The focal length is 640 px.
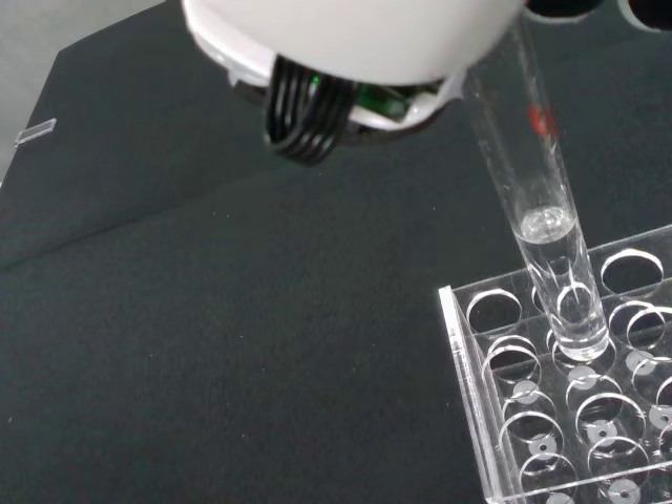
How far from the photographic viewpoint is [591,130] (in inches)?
13.91

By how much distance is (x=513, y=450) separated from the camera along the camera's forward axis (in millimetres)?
267

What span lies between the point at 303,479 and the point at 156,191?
267mm

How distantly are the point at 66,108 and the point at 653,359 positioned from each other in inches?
22.12

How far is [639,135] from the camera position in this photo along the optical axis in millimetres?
339

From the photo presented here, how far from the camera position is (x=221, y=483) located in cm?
31.4

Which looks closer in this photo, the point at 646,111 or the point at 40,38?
the point at 646,111

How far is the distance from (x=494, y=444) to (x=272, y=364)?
0.16 metres

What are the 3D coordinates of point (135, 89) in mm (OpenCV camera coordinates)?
(-186, -150, 592)

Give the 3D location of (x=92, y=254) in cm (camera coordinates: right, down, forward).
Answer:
(-17.8, 0.1, 46.7)

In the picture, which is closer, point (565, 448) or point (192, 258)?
point (565, 448)

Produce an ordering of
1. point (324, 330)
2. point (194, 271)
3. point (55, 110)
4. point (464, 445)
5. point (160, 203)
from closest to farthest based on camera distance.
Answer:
point (464, 445) < point (324, 330) < point (194, 271) < point (160, 203) < point (55, 110)

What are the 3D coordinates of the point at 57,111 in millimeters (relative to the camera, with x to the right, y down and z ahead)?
(-274, -138, 630)

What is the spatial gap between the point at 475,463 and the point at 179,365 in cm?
18.0

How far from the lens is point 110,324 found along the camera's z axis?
1.360 ft

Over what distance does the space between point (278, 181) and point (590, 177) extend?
0.20 m

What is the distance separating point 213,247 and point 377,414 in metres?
0.17

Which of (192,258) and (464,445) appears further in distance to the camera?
(192,258)

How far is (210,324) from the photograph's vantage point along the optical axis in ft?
1.25

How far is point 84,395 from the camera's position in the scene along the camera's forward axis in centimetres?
38.6

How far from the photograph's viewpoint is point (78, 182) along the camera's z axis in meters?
0.54

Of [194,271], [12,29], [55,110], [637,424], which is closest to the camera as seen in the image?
[637,424]

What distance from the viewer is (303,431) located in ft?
1.03
